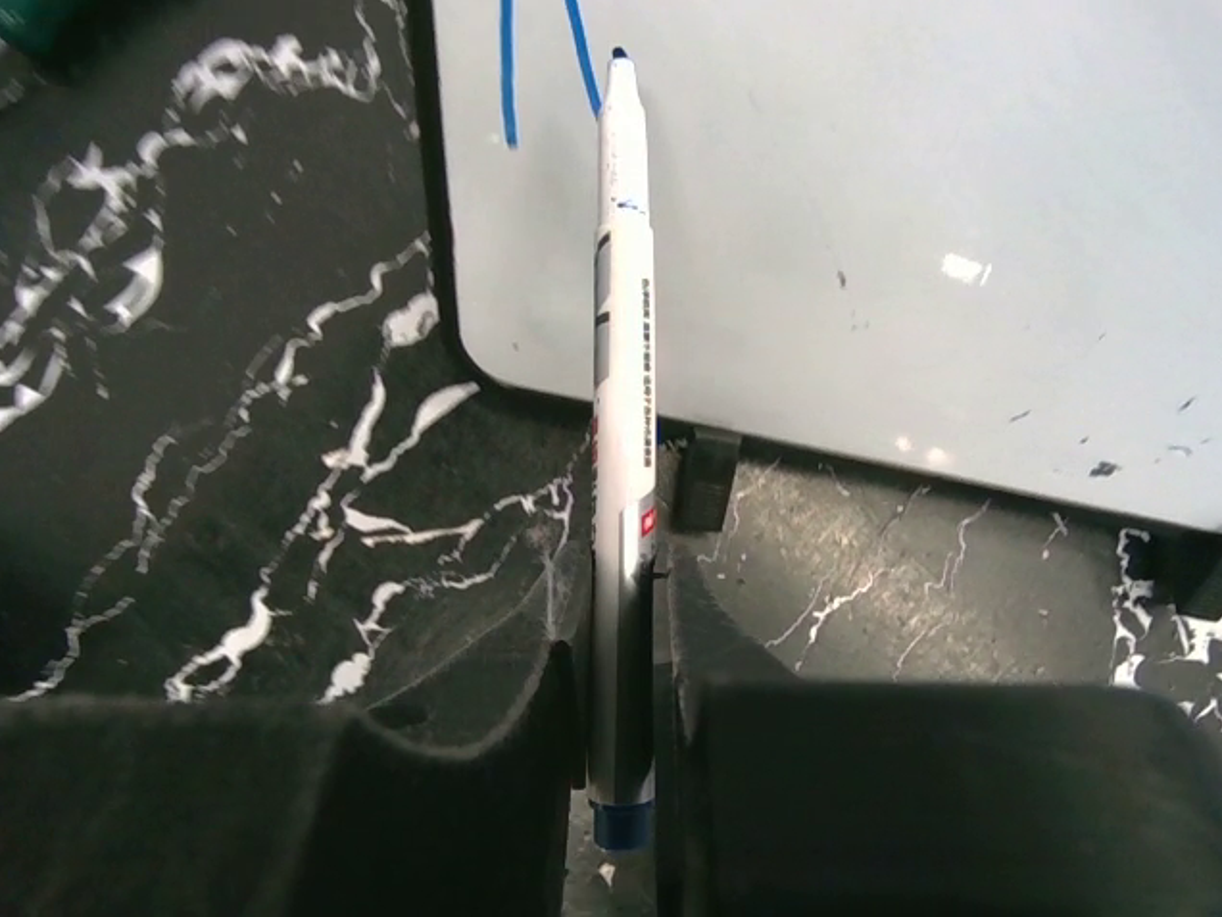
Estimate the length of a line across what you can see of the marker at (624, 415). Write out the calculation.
Physical span ≈ 12.6 cm
Edges: (618, 850), (630, 60)
Apparent span = √((630 - 618)² + (850 - 60)²) = 790 px
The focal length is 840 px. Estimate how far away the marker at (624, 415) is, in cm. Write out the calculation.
Distance = focal length · physical span / apparent span = 840 · 12.6 / 790 = 13.4 cm
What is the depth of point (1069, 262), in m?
0.178
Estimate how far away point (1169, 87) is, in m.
0.149
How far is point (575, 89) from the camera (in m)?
0.168
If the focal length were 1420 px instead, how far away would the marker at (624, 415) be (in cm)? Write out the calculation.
Distance = focal length · physical span / apparent span = 1420 · 12.6 / 790 = 22.6 cm
